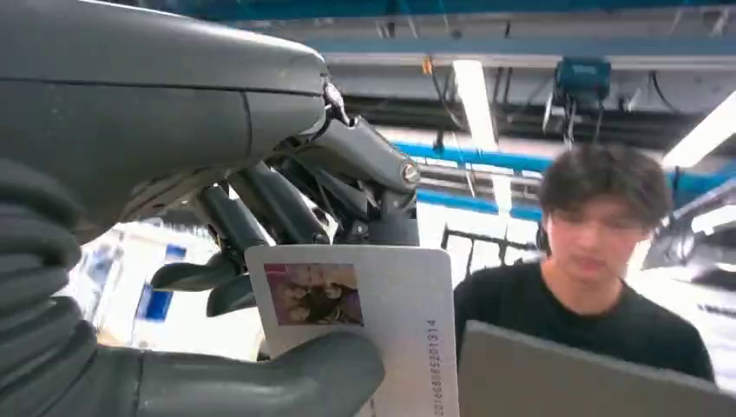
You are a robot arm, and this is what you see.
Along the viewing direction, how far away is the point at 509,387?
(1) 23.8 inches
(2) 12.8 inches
(2) 12.8 inches
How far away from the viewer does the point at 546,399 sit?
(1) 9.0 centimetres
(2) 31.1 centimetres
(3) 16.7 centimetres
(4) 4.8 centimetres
(2) 31.1 centimetres
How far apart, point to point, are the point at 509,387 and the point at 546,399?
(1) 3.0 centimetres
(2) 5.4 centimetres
(1) 3.0 centimetres
